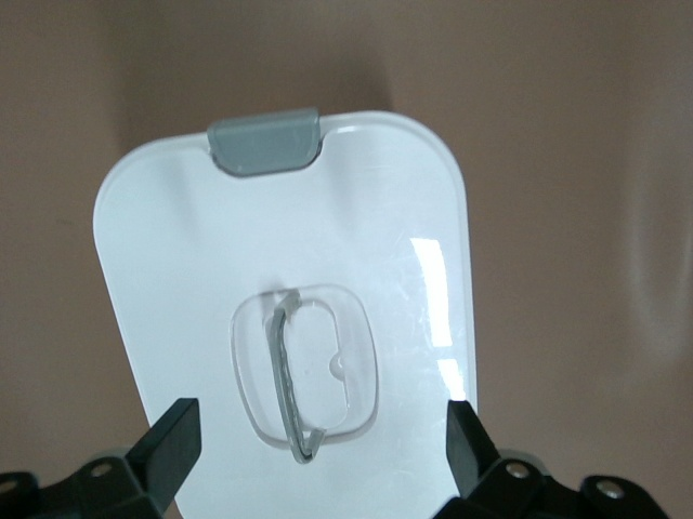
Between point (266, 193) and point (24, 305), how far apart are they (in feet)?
1.09

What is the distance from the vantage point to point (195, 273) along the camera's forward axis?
0.27 metres

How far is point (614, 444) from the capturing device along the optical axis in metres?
0.51

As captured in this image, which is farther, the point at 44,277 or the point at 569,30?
the point at 44,277

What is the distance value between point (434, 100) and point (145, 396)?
34.6 centimetres

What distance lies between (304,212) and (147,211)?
0.10m

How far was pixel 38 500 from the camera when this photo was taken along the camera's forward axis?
0.10 meters

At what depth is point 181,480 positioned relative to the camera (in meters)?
0.13

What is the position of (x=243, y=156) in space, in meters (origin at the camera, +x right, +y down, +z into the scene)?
(-0.062, -0.063, 0.244)

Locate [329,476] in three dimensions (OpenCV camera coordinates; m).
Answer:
(-0.015, 0.162, 0.319)

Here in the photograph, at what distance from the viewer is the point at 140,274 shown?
0.26 m

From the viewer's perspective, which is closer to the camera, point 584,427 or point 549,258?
point 549,258

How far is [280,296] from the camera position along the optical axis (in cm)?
27.8

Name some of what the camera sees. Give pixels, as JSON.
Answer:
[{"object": "clear recessed handle", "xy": [309, 367]}]

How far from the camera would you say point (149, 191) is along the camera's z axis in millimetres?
250

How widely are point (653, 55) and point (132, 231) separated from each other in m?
0.48

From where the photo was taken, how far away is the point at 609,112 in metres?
0.41

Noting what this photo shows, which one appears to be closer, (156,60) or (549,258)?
(156,60)
